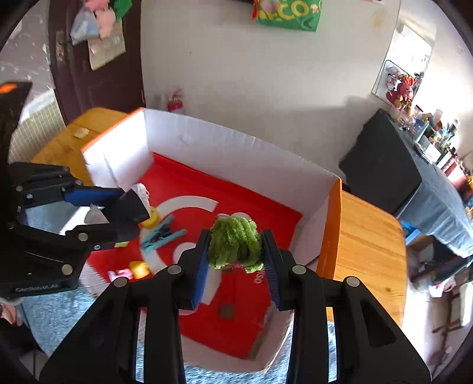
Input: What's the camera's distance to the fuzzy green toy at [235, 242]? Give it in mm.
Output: 97 millimetres
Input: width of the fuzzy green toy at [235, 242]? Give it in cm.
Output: 2.9 centimetres
